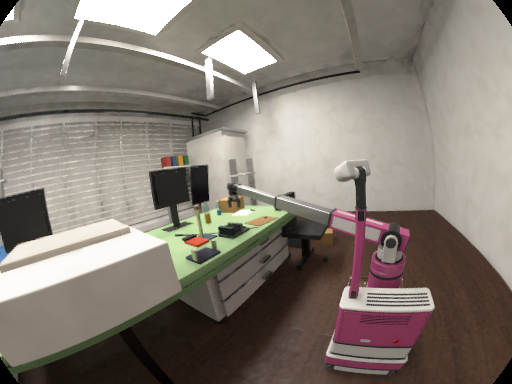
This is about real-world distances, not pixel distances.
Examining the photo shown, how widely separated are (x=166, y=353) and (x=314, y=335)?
1.237m

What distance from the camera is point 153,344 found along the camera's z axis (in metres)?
1.041

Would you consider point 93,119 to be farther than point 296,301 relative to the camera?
Yes

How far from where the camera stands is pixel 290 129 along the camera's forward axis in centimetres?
498.5

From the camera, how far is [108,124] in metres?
3.694

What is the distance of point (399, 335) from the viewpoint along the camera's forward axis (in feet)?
1.650

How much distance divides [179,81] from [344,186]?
17.118 feet

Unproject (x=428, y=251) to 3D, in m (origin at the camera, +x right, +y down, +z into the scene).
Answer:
(2.501, 0.863, 1.727)

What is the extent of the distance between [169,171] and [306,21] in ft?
11.239

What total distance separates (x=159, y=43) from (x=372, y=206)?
19.781 ft

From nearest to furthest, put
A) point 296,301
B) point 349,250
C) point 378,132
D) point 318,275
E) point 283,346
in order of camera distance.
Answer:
point 283,346 < point 296,301 < point 318,275 < point 349,250 < point 378,132

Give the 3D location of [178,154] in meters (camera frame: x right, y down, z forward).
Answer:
(-2.768, -1.339, 6.081)

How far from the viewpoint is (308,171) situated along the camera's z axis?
4.927 meters

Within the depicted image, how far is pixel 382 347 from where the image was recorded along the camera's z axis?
55.0 cm

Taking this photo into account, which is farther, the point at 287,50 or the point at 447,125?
the point at 287,50

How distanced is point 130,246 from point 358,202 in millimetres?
1014

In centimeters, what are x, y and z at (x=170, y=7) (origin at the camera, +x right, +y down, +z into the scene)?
(-121.5, -262.3, 145.0)

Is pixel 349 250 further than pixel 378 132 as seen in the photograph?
No

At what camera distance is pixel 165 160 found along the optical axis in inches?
188.97

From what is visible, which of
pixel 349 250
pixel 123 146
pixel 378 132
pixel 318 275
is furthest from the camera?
pixel 123 146

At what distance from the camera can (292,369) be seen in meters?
0.836

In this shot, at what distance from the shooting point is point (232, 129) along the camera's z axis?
16.198 ft

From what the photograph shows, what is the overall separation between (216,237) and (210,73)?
10.175 ft
